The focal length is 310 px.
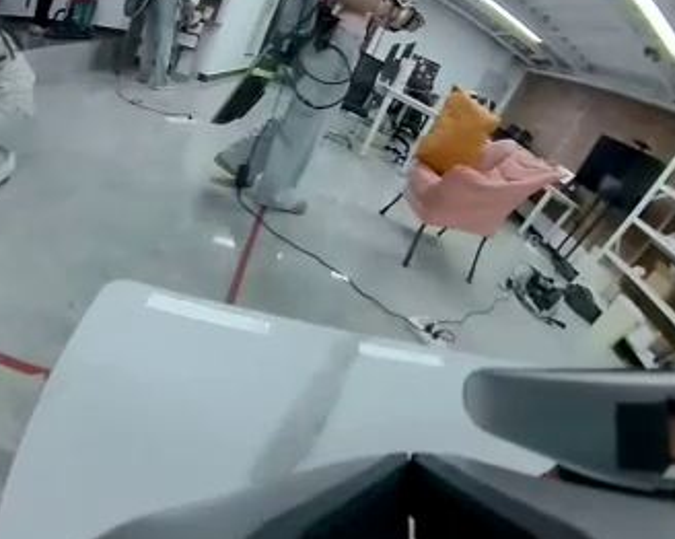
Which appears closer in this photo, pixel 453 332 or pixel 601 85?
pixel 453 332

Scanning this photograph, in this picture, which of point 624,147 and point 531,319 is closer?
point 531,319

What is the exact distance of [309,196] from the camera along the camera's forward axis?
6.219 feet

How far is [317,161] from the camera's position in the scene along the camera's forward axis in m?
2.486

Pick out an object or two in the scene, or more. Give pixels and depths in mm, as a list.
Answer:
- table (169, 389): 314 mm

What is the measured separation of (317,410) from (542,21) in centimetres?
584.5

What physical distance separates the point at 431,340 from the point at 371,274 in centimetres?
44.3

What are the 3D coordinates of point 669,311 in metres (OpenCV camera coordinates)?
(2.594, 0.280, 1.589)

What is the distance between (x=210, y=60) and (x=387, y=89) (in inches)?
84.24

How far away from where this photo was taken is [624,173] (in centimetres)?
247.8

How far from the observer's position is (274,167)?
1483 millimetres

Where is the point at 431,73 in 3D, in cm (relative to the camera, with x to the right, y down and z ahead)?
(81.7, -191.3, 266.5)

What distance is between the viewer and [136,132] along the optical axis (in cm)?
176.1

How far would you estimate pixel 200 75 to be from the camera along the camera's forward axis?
11.097 ft

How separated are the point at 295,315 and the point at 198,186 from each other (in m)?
0.905

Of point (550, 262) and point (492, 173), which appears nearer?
point (492, 173)

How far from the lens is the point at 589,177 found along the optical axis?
2.930 m

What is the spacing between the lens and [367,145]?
306.4 cm
